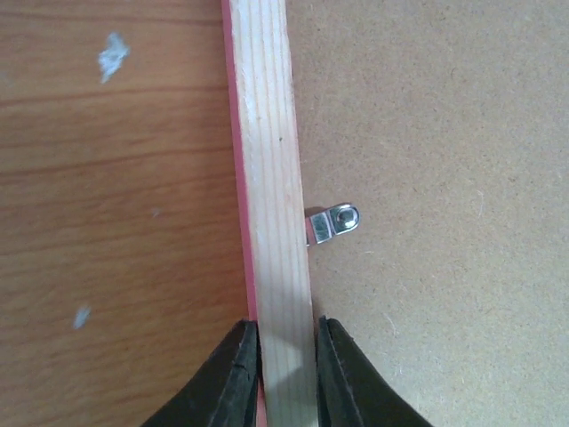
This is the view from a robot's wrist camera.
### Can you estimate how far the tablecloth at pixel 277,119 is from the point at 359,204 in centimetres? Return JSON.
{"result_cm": null}

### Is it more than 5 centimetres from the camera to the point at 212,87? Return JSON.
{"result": true}

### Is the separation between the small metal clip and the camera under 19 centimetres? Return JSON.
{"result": true}

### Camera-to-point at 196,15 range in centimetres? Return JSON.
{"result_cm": 9.9}

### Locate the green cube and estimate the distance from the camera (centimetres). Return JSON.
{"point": null, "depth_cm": null}

